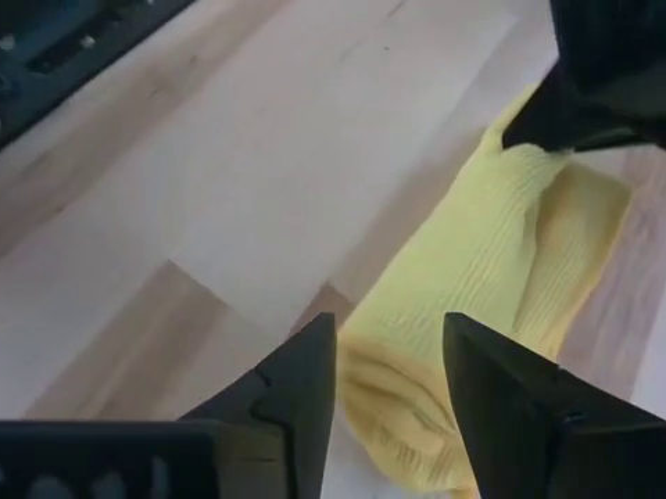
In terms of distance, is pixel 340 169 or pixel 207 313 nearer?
pixel 207 313

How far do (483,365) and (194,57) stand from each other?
14.0 centimetres

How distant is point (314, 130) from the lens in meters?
0.167

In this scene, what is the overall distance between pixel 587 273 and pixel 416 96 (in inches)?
3.91

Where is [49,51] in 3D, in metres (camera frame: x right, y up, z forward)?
(-0.086, 0.060, 0.139)

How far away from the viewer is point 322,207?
160 millimetres

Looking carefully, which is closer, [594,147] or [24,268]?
[24,268]

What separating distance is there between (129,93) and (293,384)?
0.122 m

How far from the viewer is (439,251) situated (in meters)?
0.153

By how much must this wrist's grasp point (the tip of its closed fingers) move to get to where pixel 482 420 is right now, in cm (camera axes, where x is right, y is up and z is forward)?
(1.3, -1.3, -2.7)

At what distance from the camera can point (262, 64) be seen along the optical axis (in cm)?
16.7

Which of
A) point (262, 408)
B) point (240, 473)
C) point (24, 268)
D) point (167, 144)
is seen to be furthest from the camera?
point (167, 144)

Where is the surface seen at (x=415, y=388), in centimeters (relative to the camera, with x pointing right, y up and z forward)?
(2.4, -4.0, 12.8)

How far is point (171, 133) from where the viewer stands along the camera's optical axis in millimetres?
149

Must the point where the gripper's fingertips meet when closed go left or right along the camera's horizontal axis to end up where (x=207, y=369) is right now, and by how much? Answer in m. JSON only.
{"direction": "left", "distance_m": 0.051}

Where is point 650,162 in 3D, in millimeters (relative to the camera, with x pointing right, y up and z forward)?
(167, 46, 231)

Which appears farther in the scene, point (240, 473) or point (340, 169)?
point (340, 169)

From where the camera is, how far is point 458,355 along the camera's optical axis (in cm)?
9.2

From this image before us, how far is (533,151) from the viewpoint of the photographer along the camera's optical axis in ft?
0.563

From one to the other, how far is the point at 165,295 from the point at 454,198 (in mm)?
104

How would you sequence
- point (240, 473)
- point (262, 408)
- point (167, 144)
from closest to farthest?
1. point (240, 473)
2. point (262, 408)
3. point (167, 144)

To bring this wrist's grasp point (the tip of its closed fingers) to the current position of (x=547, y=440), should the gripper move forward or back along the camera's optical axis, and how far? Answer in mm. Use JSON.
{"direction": "back", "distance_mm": 48}

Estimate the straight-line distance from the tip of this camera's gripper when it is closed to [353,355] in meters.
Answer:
0.028

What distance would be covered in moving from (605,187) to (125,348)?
191mm

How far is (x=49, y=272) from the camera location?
0.417ft

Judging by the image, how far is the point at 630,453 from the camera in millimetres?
45

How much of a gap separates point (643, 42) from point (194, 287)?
0.123 meters
